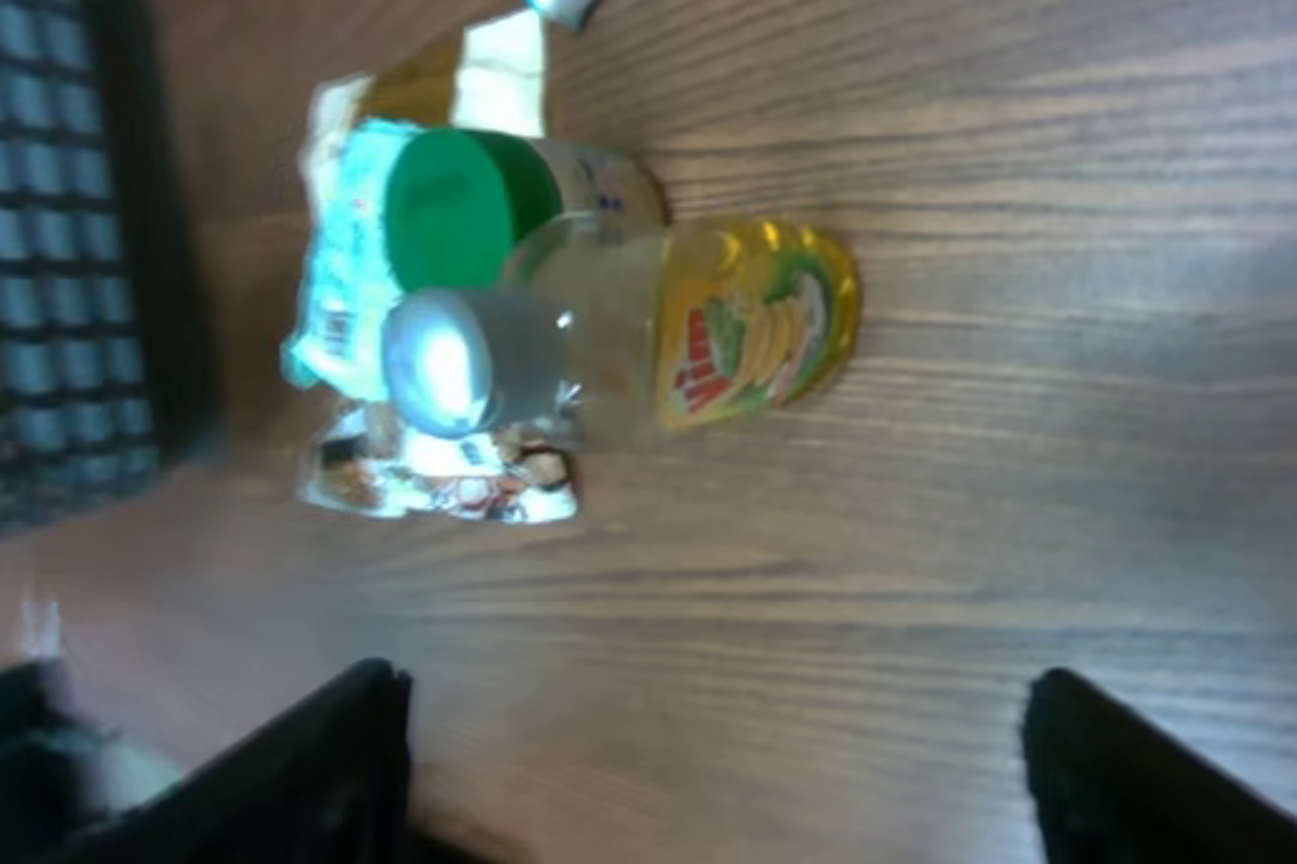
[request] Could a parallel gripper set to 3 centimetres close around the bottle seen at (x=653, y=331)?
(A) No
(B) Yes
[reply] A
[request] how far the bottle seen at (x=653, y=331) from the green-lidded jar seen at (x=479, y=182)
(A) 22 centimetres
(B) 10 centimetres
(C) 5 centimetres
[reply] B
